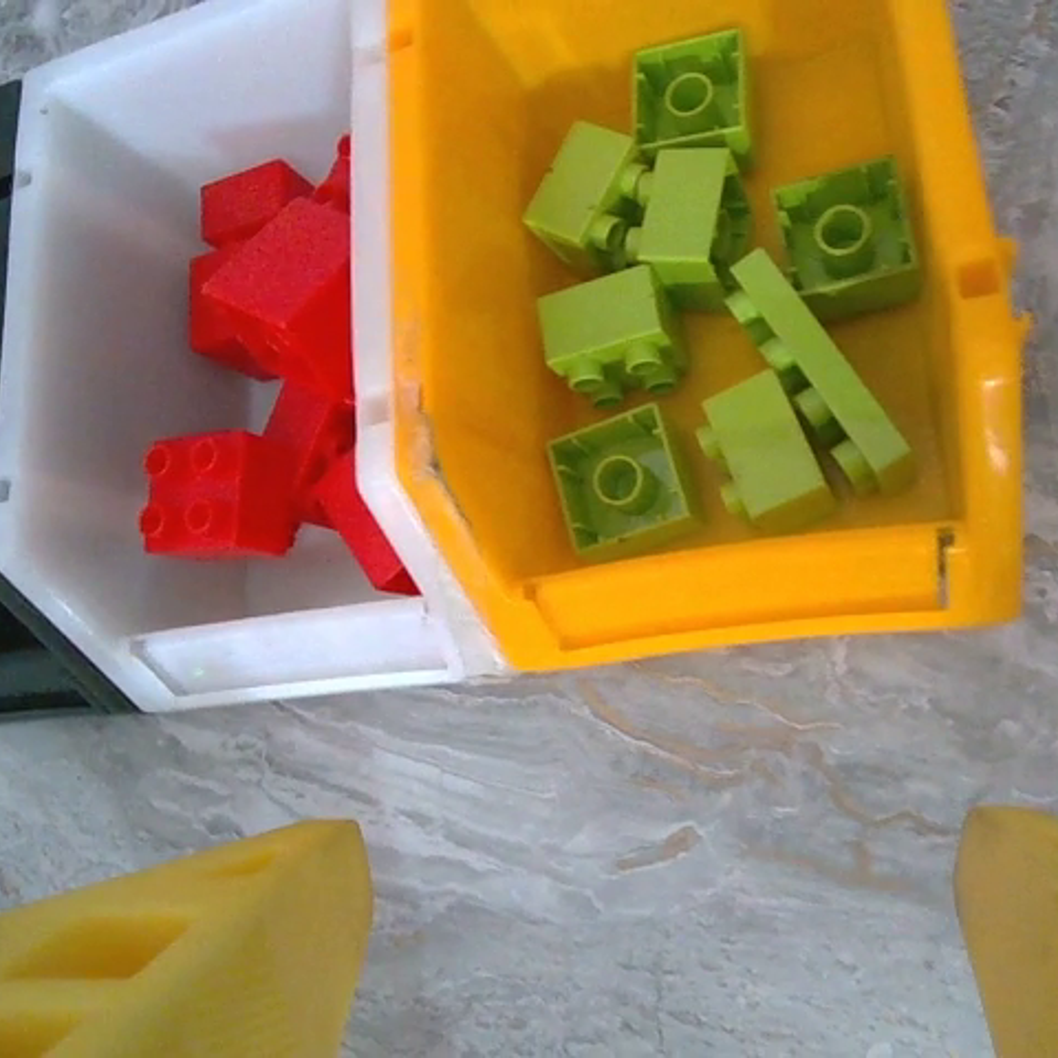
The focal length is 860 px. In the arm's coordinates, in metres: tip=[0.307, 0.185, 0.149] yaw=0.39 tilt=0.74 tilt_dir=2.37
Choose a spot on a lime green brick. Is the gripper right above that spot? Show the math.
Lime green brick: pixel (834, 402)
Where the gripper would land: (842, 778)
Offset right in the image: about 0.009 m
Offset up in the image: about 0.085 m
Image right, in the arm's axes = (cos(yaw), sin(yaw)) = (cos(0.39), sin(0.39)) = (0.925, 0.380)
Image up, in the arm's axes = (-sin(yaw), cos(yaw)) = (-0.380, 0.925)
Move = offset right * image right + offset up * image up = 0.009 * (0.925, 0.380) + 0.085 * (-0.380, 0.925) = (-0.024, 0.082) m
New position = tip + move = (0.307, 0.185) + (-0.024, 0.082) = (0.283, 0.267) m
Distance to move = sqrt((-0.024)^2 + 0.082^2) = 0.085 m
Lined up (within 0.02 m)? 0.085 >= 0.02, so no
